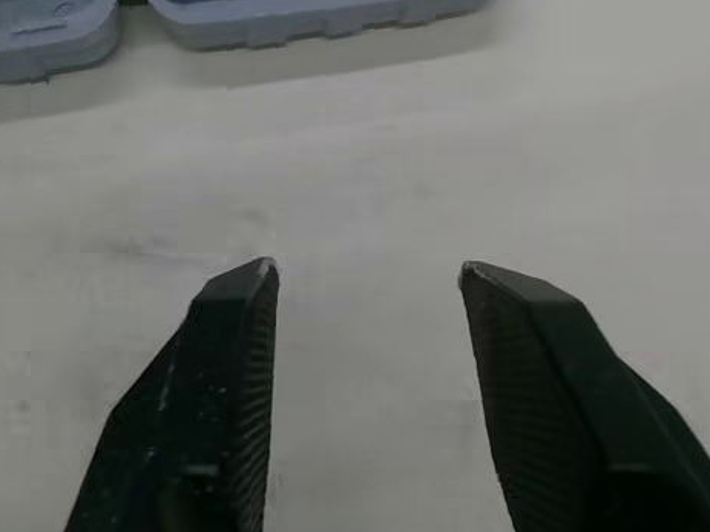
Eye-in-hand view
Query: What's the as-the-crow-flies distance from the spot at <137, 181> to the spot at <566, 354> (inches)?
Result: 5.6 in.
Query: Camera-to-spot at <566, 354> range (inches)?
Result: 2.7 in.
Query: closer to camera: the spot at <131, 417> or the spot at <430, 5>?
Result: The spot at <131, 417>.
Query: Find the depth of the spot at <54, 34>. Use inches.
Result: 6.3 in.
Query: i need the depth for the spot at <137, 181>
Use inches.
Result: 6.9 in.
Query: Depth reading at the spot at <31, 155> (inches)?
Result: 6.8 in.
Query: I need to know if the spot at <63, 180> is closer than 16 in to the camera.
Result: Yes.
